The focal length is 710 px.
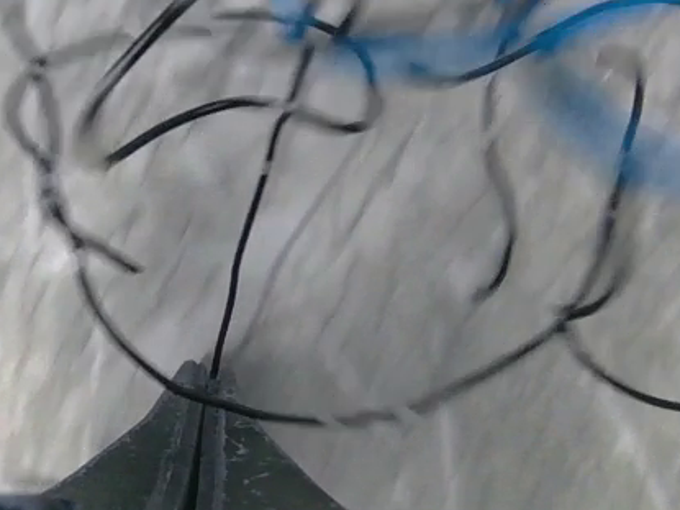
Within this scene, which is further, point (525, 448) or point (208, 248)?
point (525, 448)

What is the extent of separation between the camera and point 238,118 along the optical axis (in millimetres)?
152

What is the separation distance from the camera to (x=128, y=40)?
146 mm

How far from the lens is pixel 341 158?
6.23 inches

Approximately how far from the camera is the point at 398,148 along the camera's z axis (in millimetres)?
162

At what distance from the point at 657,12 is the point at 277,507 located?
0.506ft

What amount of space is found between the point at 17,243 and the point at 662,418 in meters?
0.16

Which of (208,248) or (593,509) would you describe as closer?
(208,248)

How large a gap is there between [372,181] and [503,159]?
31 mm

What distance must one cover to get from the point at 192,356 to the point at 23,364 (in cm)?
3.6

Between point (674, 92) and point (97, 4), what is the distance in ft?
0.44

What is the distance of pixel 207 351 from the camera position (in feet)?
0.49

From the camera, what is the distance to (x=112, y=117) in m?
0.14

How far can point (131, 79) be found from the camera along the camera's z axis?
0.15m

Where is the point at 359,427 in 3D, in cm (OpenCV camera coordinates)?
(0.4, 3.9, 16.0)

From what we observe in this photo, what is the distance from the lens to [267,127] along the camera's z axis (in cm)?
15.4

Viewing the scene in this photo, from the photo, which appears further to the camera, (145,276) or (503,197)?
(503,197)

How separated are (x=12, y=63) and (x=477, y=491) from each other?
0.459 feet

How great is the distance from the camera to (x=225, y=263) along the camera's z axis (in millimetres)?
151

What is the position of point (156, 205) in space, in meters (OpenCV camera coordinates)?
(-0.039, -0.010, 0.147)

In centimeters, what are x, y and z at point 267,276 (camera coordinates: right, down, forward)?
(-1.6, 0.5, 15.4)
